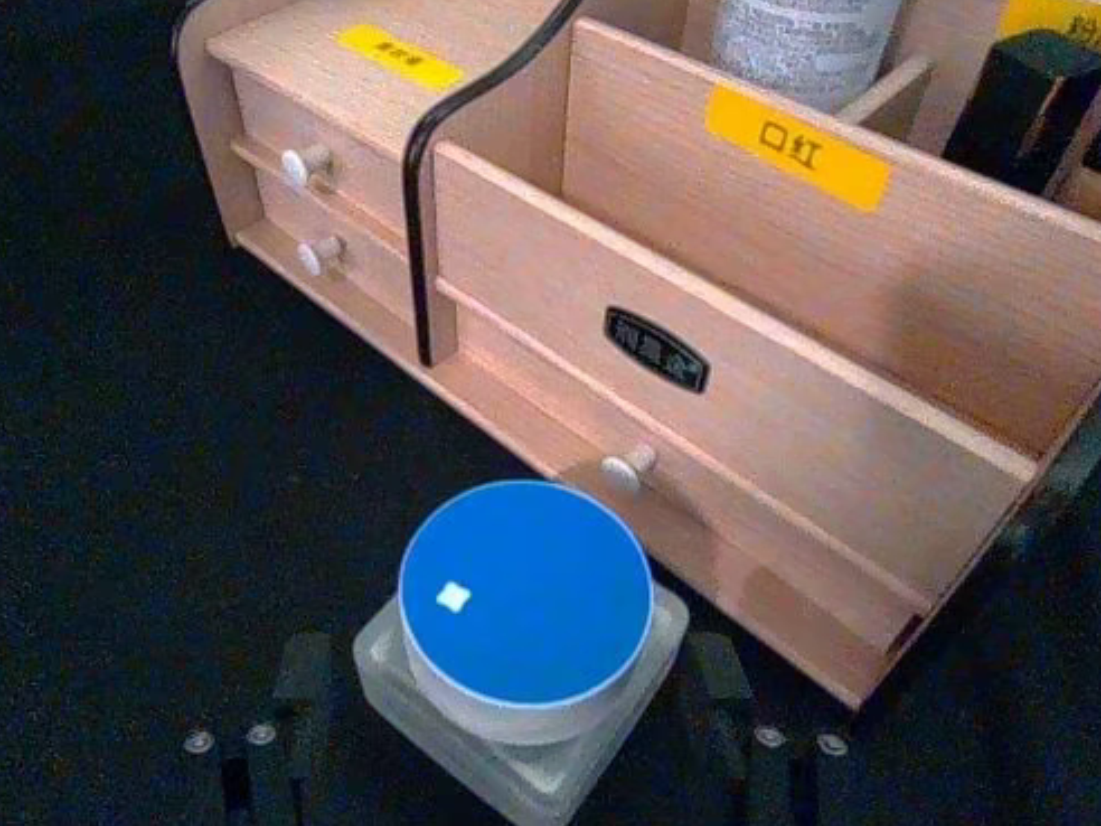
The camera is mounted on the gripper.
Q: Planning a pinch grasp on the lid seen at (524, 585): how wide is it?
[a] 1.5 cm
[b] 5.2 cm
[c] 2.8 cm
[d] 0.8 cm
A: [b]
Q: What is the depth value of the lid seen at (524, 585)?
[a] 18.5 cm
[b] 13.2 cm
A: [a]
